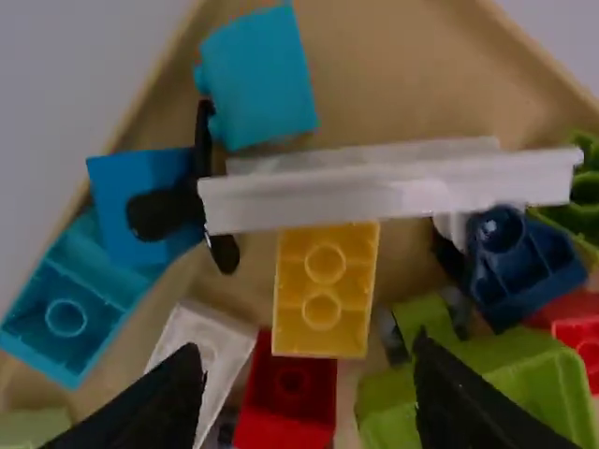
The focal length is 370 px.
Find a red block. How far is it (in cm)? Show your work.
Pixel: (287, 393)
Edges: (246, 388), (335, 409)
Size in pixels = sqrt((335 - 246)**2 + (409 - 388)**2) = 91 px
Actual size ~ 3.3 cm
Distance from the camera = focal length * actual size / size in pixels = 370 * 3.3 / 91 = 13.4 cm
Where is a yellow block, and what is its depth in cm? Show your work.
Pixel: (323, 304)
Edges: (274, 284), (373, 291)
Size in pixels = sqrt((373 - 274)**2 + (291 - 284)**2) = 99 px
Actual size ~ 3.3 cm
Distance from the camera = focal length * actual size / size in pixels = 370 * 3.3 / 99 = 12.3 cm
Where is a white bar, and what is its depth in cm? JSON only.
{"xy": [388, 189], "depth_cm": 9.8}
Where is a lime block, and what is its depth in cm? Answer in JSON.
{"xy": [526, 385], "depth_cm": 10.7}
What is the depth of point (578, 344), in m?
0.127
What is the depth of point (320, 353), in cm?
12.4
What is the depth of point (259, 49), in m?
0.101
